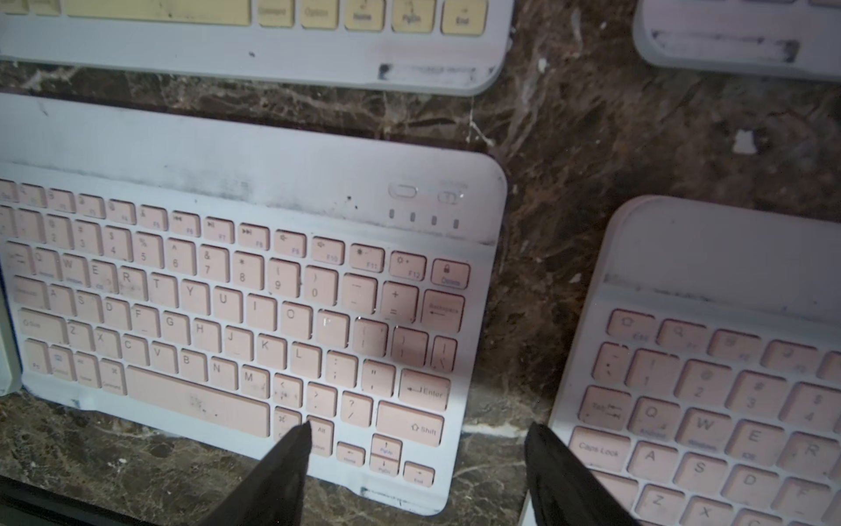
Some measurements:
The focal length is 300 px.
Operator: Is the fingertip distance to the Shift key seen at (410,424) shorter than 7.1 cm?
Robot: yes
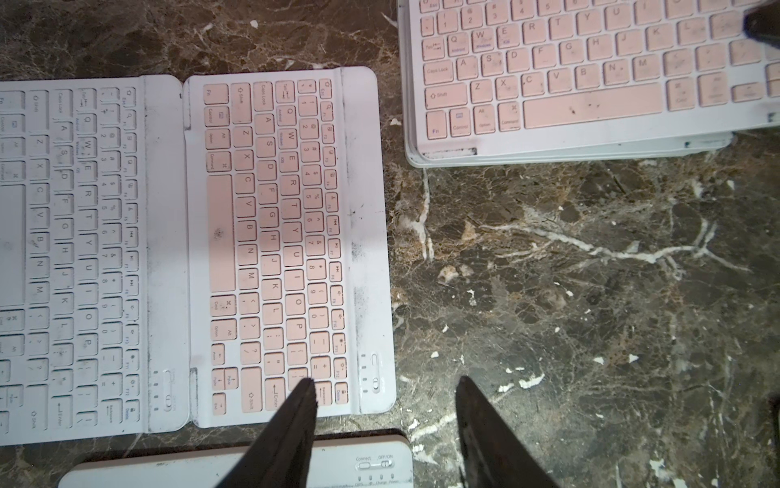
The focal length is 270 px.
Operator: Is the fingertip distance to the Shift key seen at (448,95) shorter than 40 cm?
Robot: yes
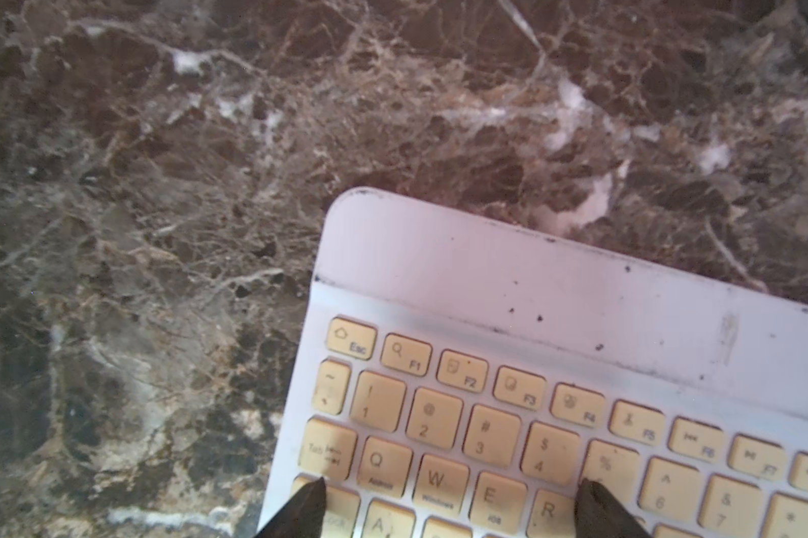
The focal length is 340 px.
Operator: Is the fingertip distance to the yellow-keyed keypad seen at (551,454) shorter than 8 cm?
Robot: yes
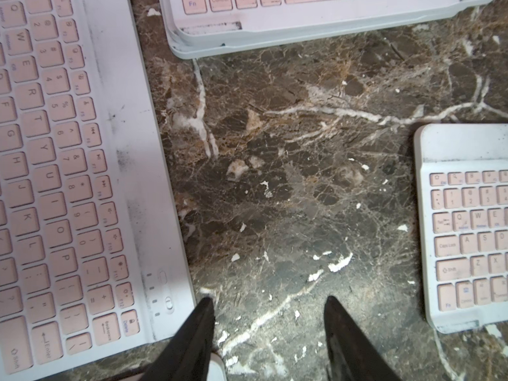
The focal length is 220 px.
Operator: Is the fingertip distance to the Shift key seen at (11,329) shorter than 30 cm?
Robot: yes
